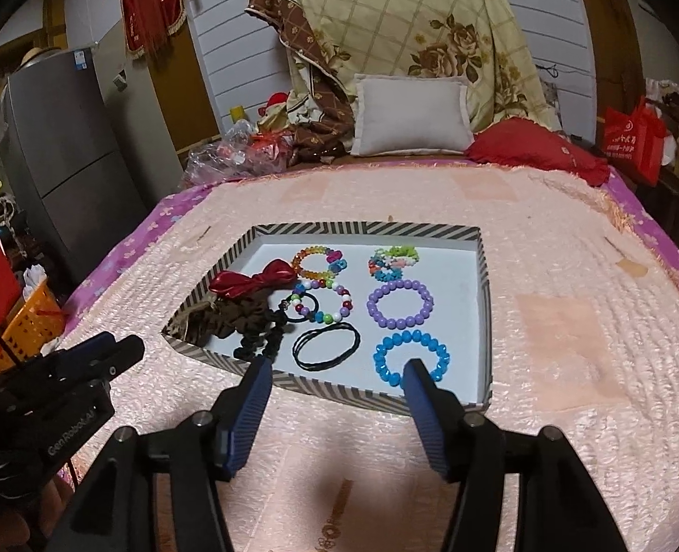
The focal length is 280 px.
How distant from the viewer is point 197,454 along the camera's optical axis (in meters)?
0.06

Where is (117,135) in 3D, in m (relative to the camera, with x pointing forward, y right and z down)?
(1.221, -1.412, -0.928)

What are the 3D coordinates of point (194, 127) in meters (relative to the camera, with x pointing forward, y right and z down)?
(1.173, -0.741, -0.778)

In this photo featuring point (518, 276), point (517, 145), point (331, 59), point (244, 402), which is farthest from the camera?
point (331, 59)

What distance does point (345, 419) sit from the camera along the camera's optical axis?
0.20 m

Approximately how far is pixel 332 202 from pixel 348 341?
334 millimetres

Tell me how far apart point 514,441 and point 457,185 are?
51.2cm

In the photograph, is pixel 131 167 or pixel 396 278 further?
pixel 131 167

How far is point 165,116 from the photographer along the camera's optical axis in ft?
3.73

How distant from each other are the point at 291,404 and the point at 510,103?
3.579ft

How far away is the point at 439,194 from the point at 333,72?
0.71 meters

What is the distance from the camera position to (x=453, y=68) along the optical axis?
77.0cm

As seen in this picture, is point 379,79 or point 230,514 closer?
point 230,514

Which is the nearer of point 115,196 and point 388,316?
point 388,316

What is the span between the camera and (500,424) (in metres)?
0.17

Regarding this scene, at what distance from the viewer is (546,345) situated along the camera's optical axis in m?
0.21

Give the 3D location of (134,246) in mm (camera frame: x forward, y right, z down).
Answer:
(620, -558, -88)

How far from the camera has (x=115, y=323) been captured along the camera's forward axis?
0.37m

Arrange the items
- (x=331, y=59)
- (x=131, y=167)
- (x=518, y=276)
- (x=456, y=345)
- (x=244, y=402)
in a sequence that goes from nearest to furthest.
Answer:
(x=244, y=402)
(x=456, y=345)
(x=518, y=276)
(x=331, y=59)
(x=131, y=167)

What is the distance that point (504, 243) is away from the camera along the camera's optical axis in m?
0.34

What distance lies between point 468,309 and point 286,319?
18.3cm

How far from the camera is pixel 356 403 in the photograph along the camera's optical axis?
0.663ft

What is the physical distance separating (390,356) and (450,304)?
0.09 metres
